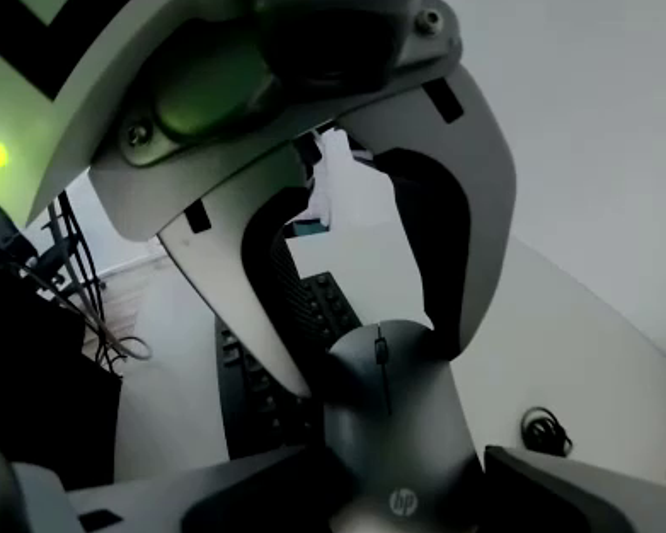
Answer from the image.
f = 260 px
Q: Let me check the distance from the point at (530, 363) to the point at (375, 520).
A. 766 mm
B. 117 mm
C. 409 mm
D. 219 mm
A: D
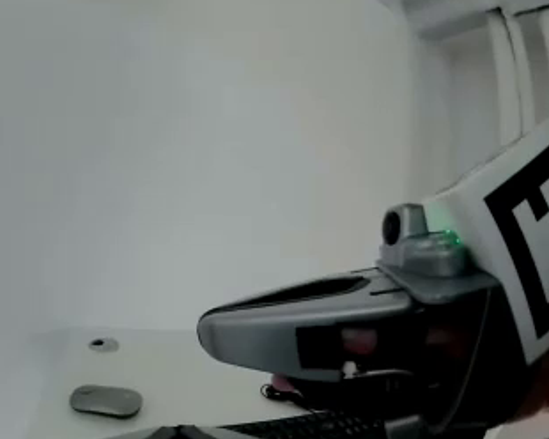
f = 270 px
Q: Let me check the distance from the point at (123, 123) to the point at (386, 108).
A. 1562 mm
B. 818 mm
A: B
